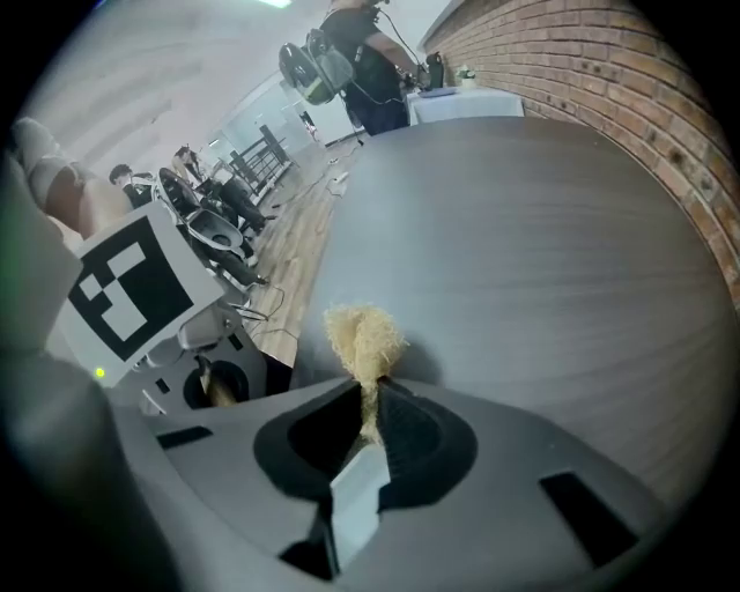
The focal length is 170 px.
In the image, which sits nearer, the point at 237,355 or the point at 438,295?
the point at 237,355

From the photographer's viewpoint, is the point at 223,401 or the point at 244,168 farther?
the point at 244,168

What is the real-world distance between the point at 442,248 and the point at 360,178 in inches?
9.90

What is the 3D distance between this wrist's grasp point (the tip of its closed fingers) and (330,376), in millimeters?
63

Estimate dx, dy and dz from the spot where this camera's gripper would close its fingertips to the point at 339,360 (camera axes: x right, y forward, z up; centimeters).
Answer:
(-2.2, 5.3, -1.2)

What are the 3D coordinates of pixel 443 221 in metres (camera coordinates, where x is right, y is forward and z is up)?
(0.088, 0.190, 0.085)

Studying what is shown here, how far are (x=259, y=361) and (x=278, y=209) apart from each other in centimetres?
287.4

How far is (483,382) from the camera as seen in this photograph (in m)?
0.109

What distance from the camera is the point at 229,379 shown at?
0.122 m

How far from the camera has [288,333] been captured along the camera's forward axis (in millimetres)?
1188

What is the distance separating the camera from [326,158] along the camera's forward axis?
107.93 inches

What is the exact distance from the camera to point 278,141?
2.879 metres

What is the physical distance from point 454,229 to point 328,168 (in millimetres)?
3047

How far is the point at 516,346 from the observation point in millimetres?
110

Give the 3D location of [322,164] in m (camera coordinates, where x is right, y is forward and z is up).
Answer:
(-0.842, 2.652, 2.281)

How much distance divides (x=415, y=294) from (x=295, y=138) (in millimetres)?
4954

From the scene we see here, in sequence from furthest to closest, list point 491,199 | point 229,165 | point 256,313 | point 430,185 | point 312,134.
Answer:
point 312,134, point 229,165, point 256,313, point 430,185, point 491,199

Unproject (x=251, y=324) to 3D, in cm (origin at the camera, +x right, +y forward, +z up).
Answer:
(-106.3, 138.9, -28.8)

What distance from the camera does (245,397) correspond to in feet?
0.397

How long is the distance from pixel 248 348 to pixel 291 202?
2.721m

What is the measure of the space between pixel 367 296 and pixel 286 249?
1819 mm

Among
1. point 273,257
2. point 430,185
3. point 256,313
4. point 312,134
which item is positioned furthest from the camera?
point 312,134

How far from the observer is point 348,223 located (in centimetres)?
25.3

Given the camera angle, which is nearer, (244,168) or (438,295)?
(438,295)

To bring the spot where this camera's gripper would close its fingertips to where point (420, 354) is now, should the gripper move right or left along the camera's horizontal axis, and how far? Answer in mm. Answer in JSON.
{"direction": "right", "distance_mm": 49}

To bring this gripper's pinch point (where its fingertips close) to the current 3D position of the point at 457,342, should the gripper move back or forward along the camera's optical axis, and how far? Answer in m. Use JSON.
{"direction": "forward", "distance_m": 0.023}

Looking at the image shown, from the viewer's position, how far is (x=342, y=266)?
0.704 ft
